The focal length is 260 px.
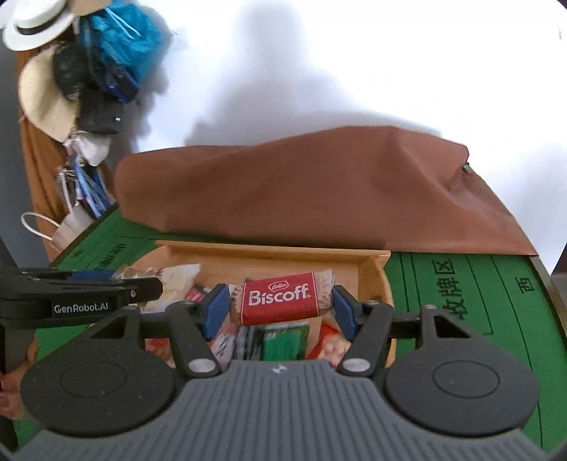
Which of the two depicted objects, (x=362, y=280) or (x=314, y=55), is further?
(x=314, y=55)

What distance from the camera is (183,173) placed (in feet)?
1.511

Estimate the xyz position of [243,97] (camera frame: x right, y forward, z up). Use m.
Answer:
(-0.124, 0.798, 0.429)

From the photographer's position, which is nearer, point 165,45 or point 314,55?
point 314,55

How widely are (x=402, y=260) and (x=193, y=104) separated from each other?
2.813 ft

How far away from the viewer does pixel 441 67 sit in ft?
1.869

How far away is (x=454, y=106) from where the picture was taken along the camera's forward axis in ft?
2.042

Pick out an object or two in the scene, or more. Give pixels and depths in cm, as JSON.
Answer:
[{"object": "green felt table", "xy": [460, 301], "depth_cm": 26.8}, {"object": "red Biscoff packet", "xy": [279, 300], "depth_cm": 13.9}, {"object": "tray", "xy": [372, 269], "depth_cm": 30.7}]

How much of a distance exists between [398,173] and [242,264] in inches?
11.33

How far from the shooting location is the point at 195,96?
2.724 feet

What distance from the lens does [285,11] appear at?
59.7cm

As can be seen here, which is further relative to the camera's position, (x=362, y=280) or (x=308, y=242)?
(x=308, y=242)

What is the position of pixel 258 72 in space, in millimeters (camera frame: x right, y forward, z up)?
(-70, 736, 492)

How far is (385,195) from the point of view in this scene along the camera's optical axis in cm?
40.0

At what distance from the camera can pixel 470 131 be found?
0.644 m

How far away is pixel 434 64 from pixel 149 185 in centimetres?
82.1

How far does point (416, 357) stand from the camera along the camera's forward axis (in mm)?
55

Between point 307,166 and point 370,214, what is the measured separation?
0.439 feet
